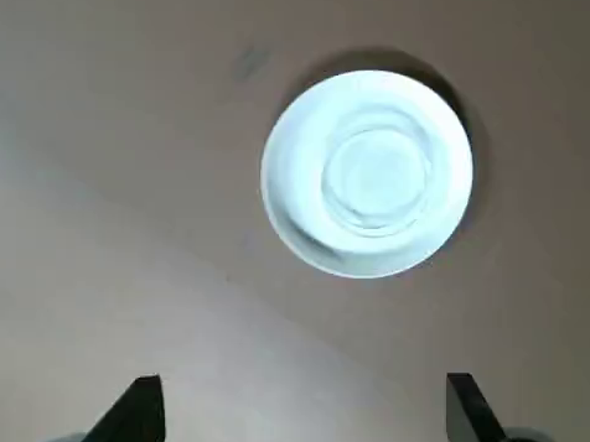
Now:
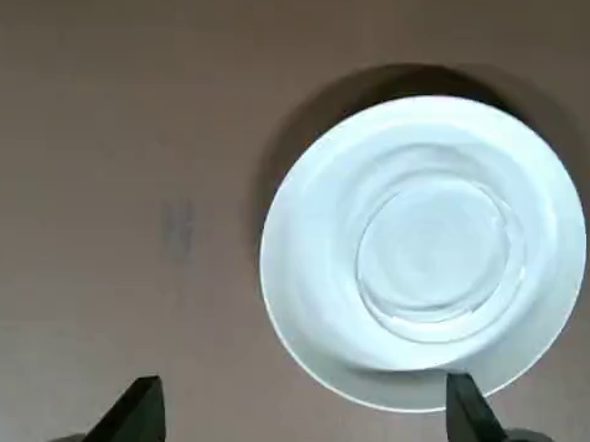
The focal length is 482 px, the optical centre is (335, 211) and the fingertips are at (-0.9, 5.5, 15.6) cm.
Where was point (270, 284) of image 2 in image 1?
[269, 152]
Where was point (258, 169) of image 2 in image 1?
[307, 69]
